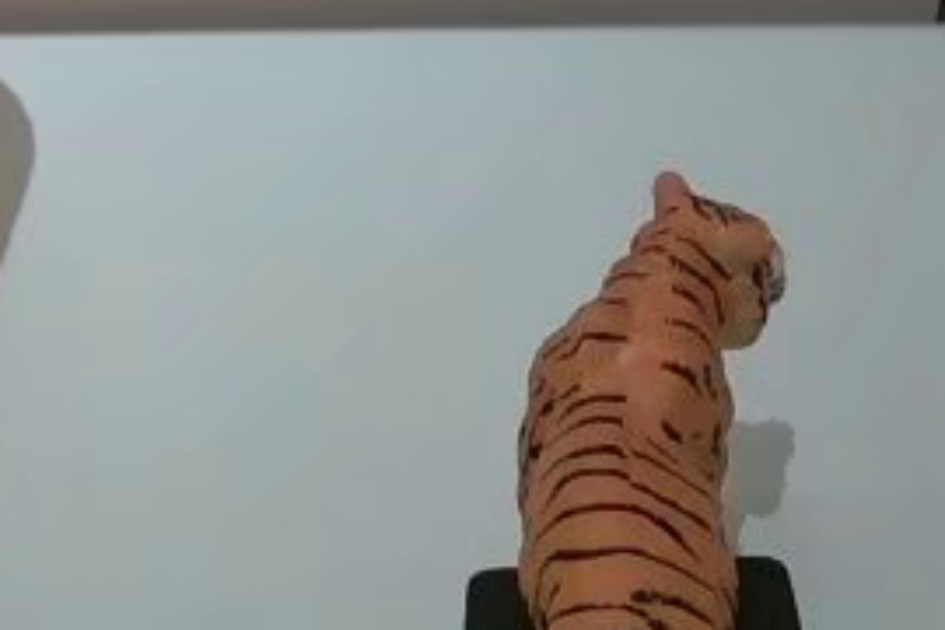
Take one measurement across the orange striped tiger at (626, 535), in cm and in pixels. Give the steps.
True size ≈ 2.5 cm
Endpoints: (521, 529), (734, 542)
Size in pixels = √((734 - 521)² + (542 - 529)²) = 213 px
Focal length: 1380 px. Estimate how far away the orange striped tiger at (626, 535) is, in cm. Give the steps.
Depth = focal length × true size / size in pixels = 1380 × 2.5 / 213 = 16.2 cm
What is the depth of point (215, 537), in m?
0.216
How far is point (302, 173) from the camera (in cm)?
27.6
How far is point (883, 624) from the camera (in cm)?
20.5
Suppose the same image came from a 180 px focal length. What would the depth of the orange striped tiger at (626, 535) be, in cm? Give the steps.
Depth = focal length × true size / size in pixels = 180 × 2.5 / 213 = 2.1 cm
